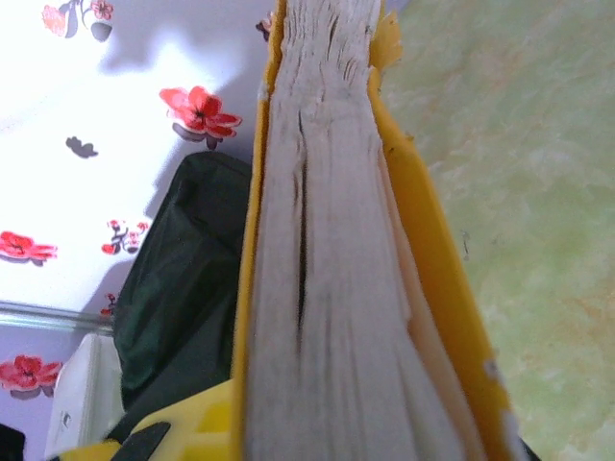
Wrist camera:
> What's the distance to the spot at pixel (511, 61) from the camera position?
12.6 in
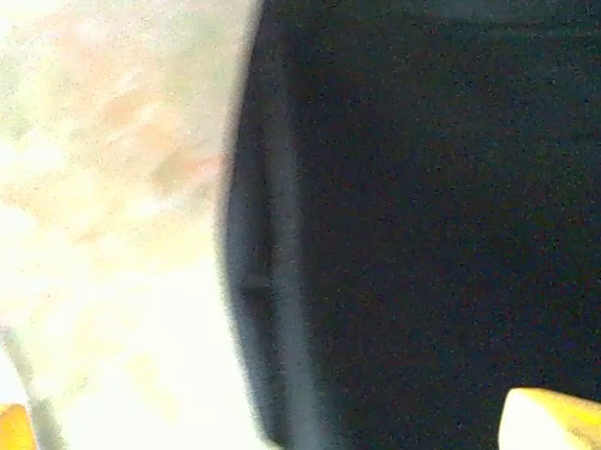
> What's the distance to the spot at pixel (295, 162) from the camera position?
6.5 in
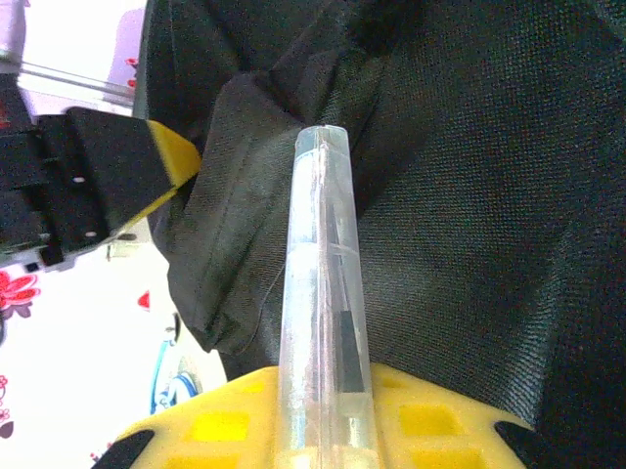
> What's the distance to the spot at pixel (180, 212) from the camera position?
8.4 in
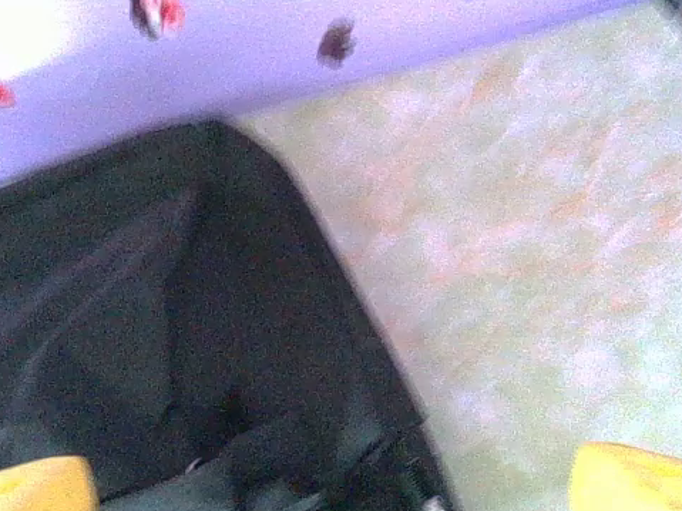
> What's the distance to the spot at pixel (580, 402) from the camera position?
13.0 in
